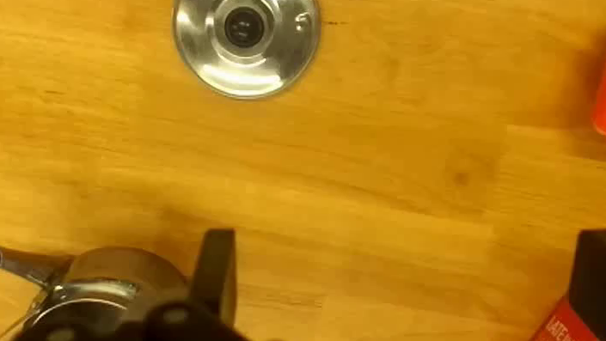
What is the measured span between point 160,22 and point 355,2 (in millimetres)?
128

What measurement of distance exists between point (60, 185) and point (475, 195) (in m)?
0.296

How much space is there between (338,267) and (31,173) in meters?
0.231

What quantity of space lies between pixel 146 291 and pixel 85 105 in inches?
5.29

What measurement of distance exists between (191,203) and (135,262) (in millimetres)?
57

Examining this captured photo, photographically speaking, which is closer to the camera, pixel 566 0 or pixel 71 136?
pixel 566 0

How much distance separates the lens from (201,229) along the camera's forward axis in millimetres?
459

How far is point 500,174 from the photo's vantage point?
44.5 cm

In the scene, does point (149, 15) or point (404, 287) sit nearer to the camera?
point (149, 15)

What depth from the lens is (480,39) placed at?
0.415 m

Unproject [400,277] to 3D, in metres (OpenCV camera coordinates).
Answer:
(0.072, 0.080, 0.470)

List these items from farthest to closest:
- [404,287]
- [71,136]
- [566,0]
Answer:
[404,287]
[71,136]
[566,0]

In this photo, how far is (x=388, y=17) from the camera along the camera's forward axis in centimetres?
41.1

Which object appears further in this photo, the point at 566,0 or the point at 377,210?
the point at 377,210

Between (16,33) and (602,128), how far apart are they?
1.253 feet

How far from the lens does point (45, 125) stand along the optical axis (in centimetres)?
43.6

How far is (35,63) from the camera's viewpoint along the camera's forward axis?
0.423 m

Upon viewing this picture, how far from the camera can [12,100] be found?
431 millimetres

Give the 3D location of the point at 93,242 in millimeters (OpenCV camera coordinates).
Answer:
(-155, 53, 463)

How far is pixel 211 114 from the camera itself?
17.05 inches

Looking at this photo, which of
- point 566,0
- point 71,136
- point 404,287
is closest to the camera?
point 566,0

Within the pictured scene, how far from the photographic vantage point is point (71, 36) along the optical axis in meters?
0.418

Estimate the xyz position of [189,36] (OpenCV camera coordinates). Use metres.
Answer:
(-0.072, -0.085, 0.400)
